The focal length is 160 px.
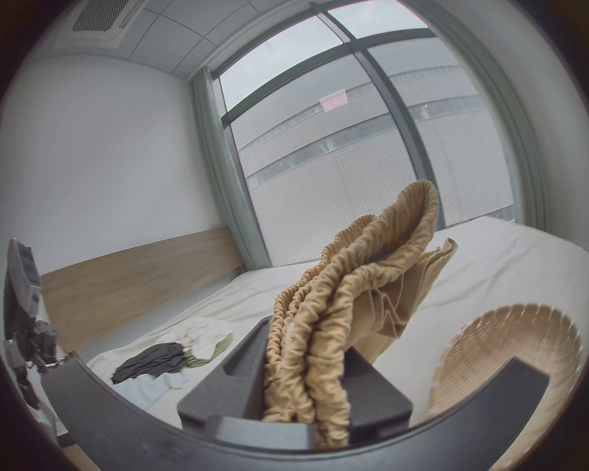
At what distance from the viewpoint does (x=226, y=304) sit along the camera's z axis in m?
0.801

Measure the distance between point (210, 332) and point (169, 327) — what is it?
0.414 m

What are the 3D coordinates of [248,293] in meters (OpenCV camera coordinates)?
(-0.259, 0.334, 0.873)

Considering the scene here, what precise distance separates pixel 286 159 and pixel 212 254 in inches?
39.42

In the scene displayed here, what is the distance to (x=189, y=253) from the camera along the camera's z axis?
1032mm

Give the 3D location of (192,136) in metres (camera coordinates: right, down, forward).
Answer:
(-1.051, -1.029, 1.303)

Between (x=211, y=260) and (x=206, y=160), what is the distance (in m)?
0.984

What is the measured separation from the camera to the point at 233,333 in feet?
1.662

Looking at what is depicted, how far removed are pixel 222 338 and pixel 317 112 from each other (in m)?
1.541

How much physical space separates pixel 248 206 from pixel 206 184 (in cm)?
51.9

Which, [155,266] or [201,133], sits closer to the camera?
[155,266]

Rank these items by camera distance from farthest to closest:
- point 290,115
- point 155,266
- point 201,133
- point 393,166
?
point 201,133 > point 290,115 > point 393,166 > point 155,266

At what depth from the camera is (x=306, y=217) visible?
4.161ft

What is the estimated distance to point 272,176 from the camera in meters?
1.341

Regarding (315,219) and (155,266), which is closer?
(155,266)

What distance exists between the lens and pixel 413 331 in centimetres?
27.5

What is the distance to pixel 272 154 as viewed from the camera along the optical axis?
4.272 feet

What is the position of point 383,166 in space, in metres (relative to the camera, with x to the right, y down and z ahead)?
(0.637, -0.495, 0.983)

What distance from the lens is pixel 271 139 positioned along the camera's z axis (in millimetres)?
1281

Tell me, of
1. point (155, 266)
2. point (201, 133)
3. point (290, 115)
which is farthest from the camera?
point (201, 133)

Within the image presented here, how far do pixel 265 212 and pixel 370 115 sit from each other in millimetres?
1181

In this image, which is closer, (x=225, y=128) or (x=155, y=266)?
(x=155, y=266)

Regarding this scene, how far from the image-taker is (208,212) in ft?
4.472
